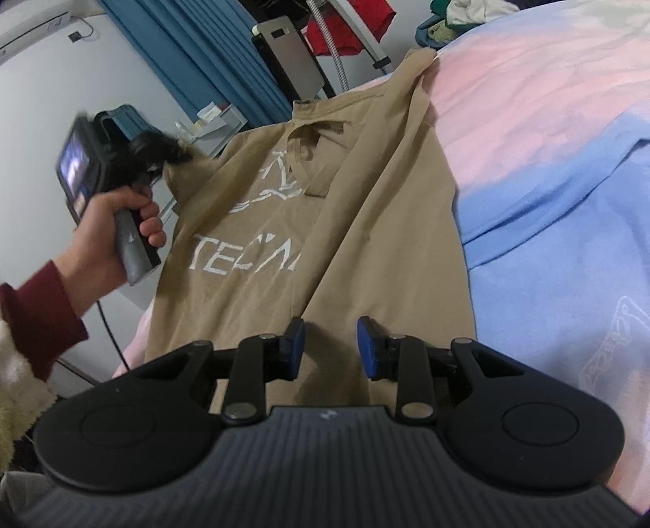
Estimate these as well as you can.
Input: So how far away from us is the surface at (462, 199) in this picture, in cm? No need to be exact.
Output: Somewhere near 18 cm.
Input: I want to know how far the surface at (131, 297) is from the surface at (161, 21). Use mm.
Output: I get 1687 mm.
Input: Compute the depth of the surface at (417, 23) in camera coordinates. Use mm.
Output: 1136 mm.
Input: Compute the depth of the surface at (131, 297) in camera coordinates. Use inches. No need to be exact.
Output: 47 in, roughly.
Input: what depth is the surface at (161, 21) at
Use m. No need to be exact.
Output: About 1.24 m from the camera.
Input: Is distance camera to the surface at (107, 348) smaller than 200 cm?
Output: yes
